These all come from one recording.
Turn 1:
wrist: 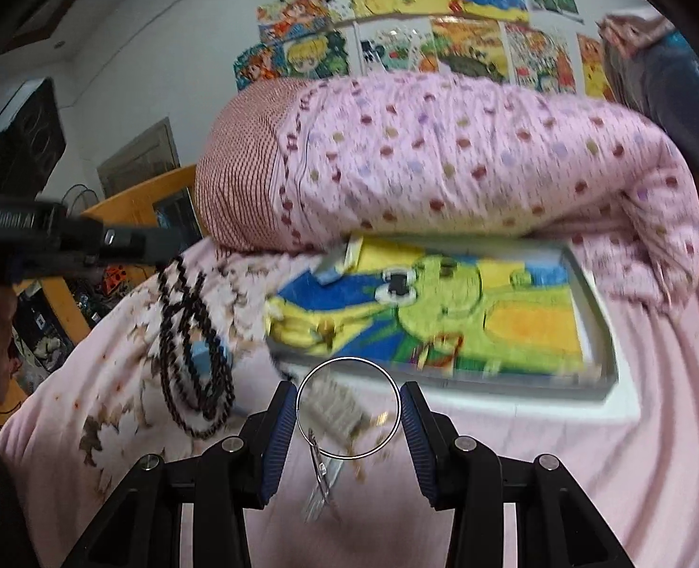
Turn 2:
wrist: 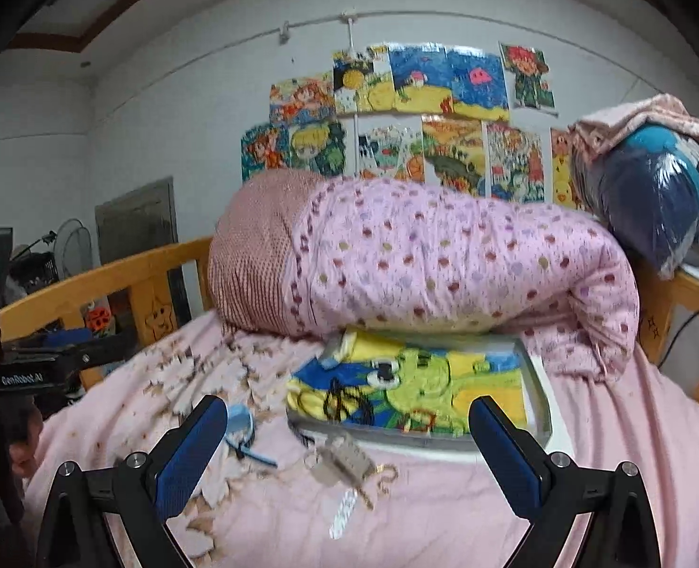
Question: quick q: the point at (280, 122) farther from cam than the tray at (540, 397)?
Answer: Yes.

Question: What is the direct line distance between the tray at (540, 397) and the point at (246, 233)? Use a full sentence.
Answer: The tray at (540, 397) and the point at (246, 233) sit about 63.3 cm from each other.

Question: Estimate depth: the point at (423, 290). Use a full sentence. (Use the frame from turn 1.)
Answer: The depth at the point at (423, 290) is 36.2 cm.

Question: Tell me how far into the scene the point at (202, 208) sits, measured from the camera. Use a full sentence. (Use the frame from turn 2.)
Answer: Measured from the camera, the point at (202, 208) is 131.9 cm away.

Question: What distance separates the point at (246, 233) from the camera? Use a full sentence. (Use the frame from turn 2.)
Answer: The depth at the point at (246, 233) is 61.1 cm.

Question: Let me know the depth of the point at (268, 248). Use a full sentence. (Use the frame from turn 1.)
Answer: The distance from the camera to the point at (268, 248) comes out to 57.2 cm.

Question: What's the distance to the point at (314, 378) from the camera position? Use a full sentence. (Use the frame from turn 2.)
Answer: The point at (314, 378) appears at a camera distance of 43.4 cm.

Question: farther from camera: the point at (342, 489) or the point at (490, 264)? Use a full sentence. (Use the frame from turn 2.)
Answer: Out of the point at (342, 489) and the point at (490, 264), the one further from the camera is the point at (490, 264).

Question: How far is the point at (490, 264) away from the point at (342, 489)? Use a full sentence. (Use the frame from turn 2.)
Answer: The point at (490, 264) and the point at (342, 489) are 37.8 cm apart.

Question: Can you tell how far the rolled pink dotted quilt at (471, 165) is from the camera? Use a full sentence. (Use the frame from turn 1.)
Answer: The depth of the rolled pink dotted quilt at (471, 165) is 31.1 cm.

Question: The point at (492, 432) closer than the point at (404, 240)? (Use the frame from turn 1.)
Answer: Yes.

